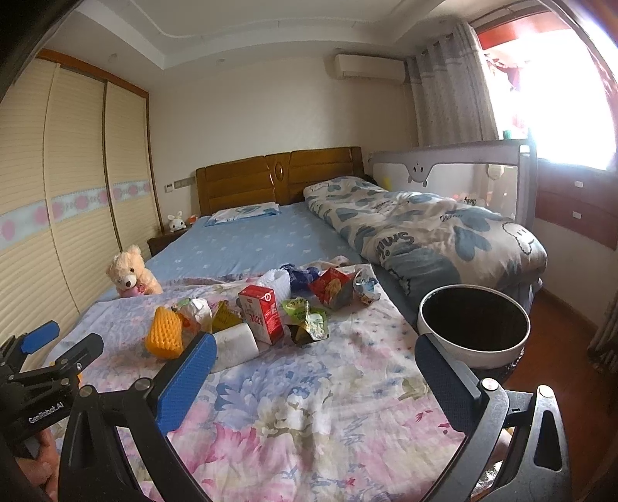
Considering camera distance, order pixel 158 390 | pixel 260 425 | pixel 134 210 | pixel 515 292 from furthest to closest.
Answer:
pixel 134 210
pixel 515 292
pixel 260 425
pixel 158 390

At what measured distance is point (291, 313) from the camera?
388 mm

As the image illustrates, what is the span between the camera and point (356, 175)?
94.64 inches

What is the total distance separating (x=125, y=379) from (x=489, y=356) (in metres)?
0.54

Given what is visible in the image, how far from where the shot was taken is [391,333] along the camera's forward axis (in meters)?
0.34

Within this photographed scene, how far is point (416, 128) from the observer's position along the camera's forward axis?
231.0cm

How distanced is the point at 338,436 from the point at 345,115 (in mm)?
2752

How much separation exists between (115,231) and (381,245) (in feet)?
7.01

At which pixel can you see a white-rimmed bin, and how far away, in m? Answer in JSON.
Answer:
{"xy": [473, 326], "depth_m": 0.382}

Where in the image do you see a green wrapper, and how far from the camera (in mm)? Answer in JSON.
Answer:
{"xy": [304, 320], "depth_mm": 335}

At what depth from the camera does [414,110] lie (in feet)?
7.22

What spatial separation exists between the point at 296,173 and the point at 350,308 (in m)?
2.19

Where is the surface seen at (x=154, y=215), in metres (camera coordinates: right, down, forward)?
(-1.836, -0.575, 2.252)

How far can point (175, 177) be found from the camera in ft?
7.28

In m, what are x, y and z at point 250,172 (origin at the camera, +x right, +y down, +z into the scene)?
(-0.656, -0.967, 2.279)

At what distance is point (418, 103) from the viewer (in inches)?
79.87

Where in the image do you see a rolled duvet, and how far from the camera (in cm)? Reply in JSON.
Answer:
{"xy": [425, 227], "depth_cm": 63.6}

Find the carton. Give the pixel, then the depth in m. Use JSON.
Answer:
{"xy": [258, 314], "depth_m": 0.337}

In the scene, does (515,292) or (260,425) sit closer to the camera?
(260,425)

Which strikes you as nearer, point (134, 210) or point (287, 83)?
point (134, 210)

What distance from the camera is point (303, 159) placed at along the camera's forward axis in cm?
230.8
